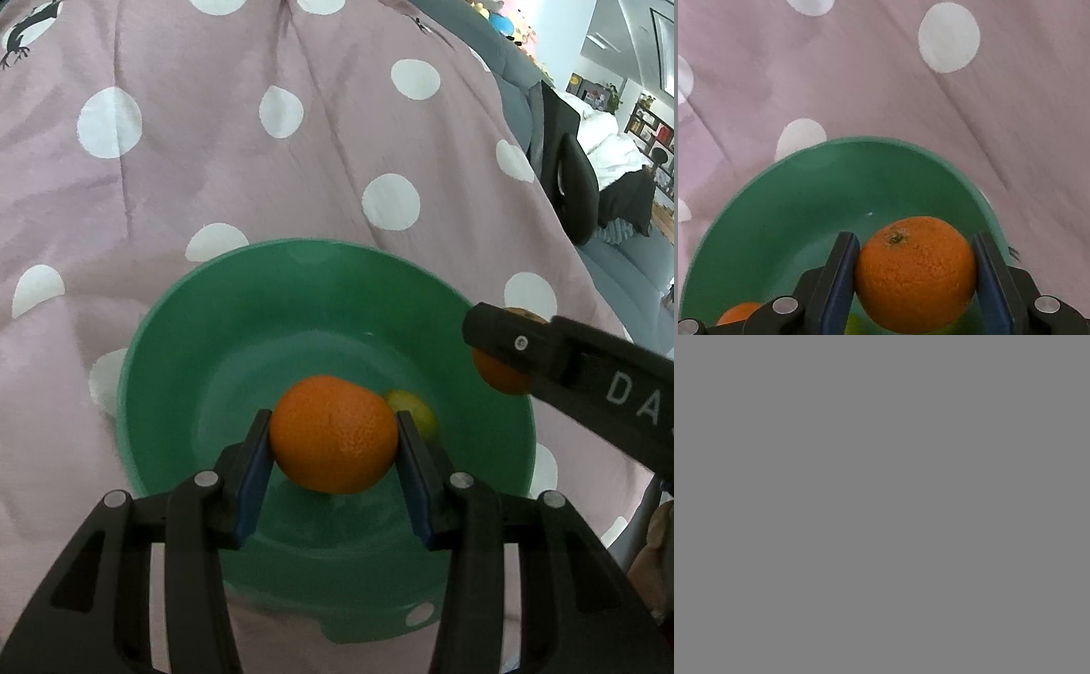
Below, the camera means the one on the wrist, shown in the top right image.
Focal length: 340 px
[request] Which one is less deep in the scene, the spot at <975, 129> or the spot at <825, 28>?
[A] the spot at <825, 28> [B] the spot at <975, 129>
[reply] [B] the spot at <975, 129>
[request] Guess how far the spot at <740, 236> is from the lens.
[A] 24 mm [B] 110 mm [C] 236 mm [D] 51 mm
[reply] [C] 236 mm
[request] Now find how far the spot at <740, 236> is from the spot at <825, 28>.
[A] 447 mm [B] 254 mm
[reply] [B] 254 mm
